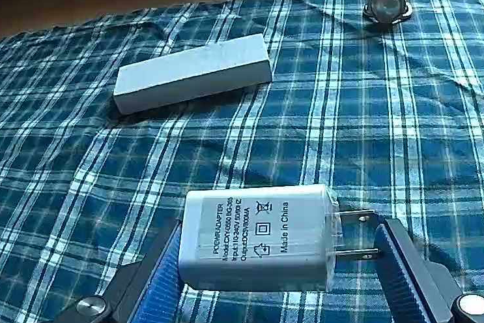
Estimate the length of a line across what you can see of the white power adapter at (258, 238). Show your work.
True size ≈ 4.5 cm
Edges: (180, 239), (340, 237)
Size in pixels = √((340 − 180)² + (239 − 237)²) = 160 px
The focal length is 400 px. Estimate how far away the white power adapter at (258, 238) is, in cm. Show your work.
Depth = focal length × true size ÷ size in pixels = 400 × 4.5 ÷ 160 = 11.2 cm
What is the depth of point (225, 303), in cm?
13.4
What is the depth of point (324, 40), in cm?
24.3
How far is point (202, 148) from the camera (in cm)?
19.0
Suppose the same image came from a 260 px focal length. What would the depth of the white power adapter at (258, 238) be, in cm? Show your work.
Depth = focal length × true size ÷ size in pixels = 260 × 4.5 ÷ 160 = 7.3 cm
